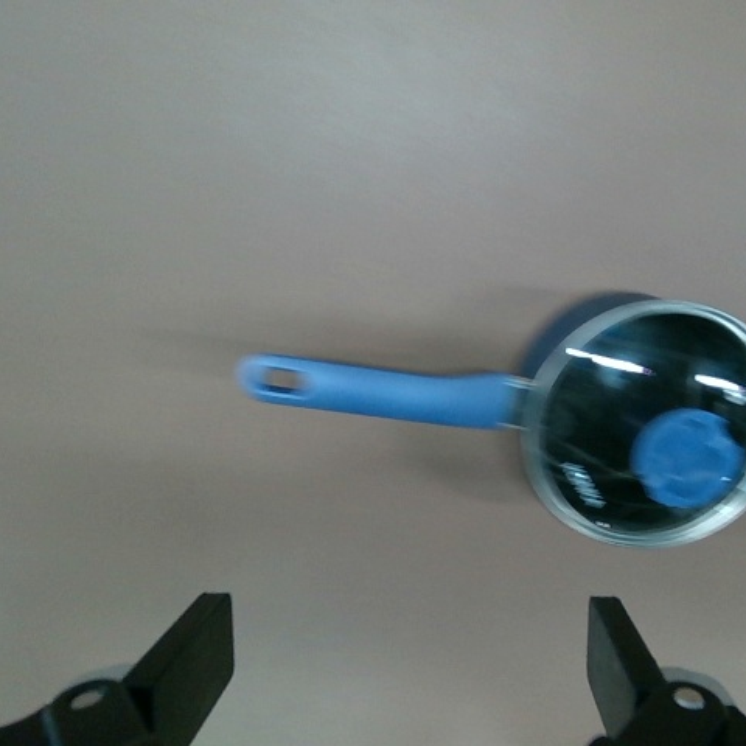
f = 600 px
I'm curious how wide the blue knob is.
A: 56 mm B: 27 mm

A

